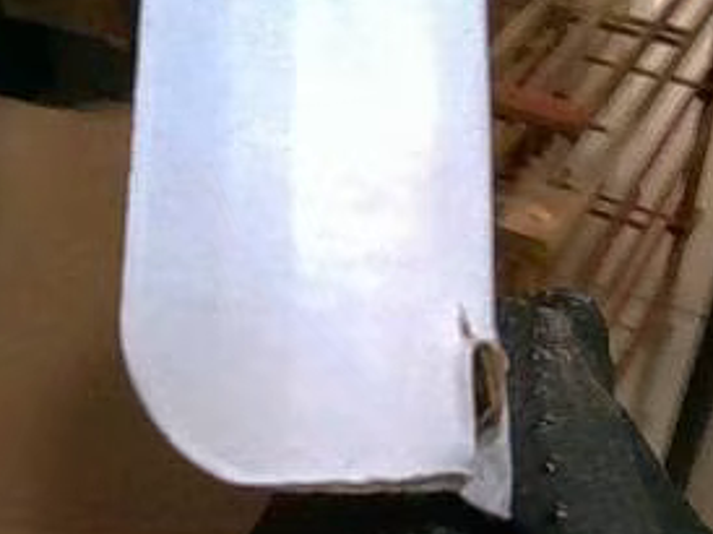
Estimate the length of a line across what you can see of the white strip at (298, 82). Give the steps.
Real size: about 2.4 cm
Endpoints: (136, 82), (487, 82)
Size in the image = 487 - 136 = 351 px
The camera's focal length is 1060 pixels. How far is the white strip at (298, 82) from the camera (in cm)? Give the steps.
Depth = focal length * real size / size in the image = 1060 * 2.4 / 351 = 7.2 cm
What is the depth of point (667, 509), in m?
0.068
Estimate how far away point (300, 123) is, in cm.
7.1
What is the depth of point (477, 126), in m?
0.073
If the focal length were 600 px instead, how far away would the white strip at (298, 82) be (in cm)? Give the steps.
Depth = focal length * real size / size in the image = 600 * 2.4 / 351 = 4.1 cm
